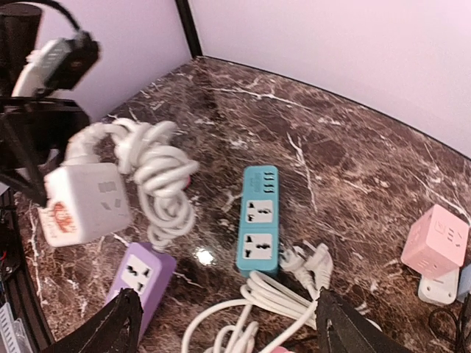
Q: With the camera looking straight north, which compass direction, west or east, leads from the plug at pixel (146,270) toward the cube at pixel (434,250)?
A: East
Q: Imagine a barrier running down the left edge of the frame. Which would be nearer to it sideways, the plug at pixel (146,270) or the cube at pixel (434,250)?
A: The plug
